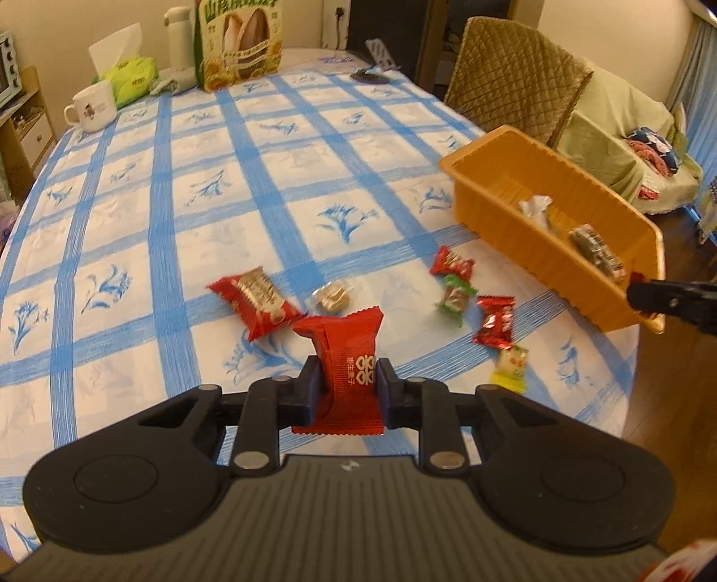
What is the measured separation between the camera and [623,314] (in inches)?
9.11

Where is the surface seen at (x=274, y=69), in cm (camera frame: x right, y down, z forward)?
(-16.5, -47.3, 61.9)

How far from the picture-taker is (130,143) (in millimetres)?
410

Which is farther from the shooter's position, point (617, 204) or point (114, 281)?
point (617, 204)

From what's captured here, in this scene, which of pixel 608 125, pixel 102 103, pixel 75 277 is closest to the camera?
pixel 75 277

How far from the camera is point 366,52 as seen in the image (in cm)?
94.9

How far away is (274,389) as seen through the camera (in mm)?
93

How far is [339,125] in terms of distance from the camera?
459mm

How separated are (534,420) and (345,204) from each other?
296 mm

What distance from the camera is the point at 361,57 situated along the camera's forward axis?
760 millimetres

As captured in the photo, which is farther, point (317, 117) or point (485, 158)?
point (317, 117)

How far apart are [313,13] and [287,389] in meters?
1.445

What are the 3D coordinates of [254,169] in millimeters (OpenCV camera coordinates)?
(-113, -134, 370)

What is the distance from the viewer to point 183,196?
1.090 ft

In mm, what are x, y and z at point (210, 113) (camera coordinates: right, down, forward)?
(-234, -285, 474)

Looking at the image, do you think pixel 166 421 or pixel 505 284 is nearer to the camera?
pixel 166 421

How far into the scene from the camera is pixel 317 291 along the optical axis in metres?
0.258

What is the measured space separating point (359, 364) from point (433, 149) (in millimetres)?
393

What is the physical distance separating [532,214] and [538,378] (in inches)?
7.89

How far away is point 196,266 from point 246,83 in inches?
19.80

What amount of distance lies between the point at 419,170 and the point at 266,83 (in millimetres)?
400

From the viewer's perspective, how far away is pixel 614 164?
1279mm

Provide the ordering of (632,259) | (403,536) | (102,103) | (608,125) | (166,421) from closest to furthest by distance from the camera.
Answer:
(403,536), (166,421), (632,259), (102,103), (608,125)
